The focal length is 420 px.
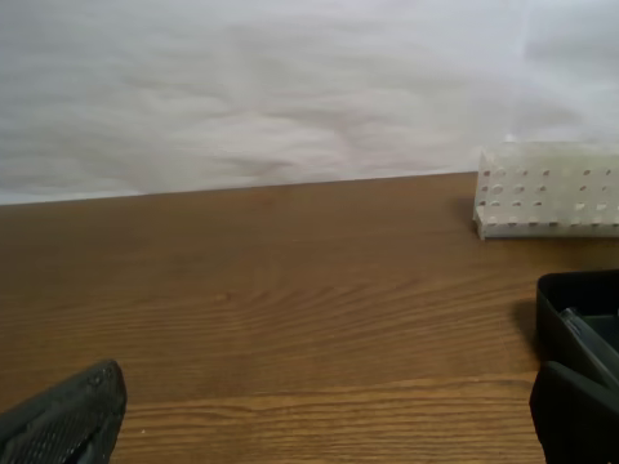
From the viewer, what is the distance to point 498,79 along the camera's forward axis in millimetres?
566

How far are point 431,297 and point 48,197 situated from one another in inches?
23.38

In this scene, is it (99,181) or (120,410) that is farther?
(99,181)

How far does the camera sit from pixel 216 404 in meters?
0.305

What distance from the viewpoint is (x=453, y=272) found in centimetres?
41.6

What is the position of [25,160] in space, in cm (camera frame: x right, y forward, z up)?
(-41.7, 62.5, 10.5)

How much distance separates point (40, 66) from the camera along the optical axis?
0.560 m

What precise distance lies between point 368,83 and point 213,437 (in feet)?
1.539

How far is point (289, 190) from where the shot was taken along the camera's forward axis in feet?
2.049

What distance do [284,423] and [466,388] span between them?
13.1cm

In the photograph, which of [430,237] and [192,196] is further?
[192,196]

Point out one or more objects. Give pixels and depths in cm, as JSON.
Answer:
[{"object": "white rack", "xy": [573, 191], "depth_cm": 43.6}]

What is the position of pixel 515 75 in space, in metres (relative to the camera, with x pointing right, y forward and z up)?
(0.285, 0.565, 0.217)

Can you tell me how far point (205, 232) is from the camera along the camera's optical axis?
0.533m

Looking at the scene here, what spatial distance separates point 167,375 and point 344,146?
1.328 ft

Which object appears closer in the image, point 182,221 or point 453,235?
point 453,235

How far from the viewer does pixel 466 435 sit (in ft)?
0.864

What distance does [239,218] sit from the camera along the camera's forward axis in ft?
1.829
